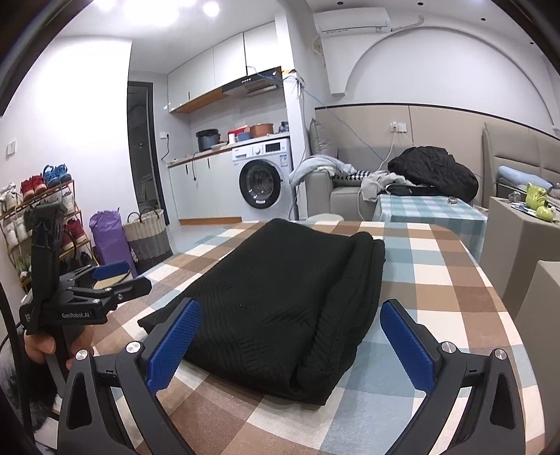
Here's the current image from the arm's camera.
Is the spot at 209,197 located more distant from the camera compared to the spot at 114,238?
yes
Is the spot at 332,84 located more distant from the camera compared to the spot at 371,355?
yes
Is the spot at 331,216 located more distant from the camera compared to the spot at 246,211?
no
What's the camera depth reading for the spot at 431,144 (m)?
2.01
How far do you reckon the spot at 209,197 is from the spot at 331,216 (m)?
1.55
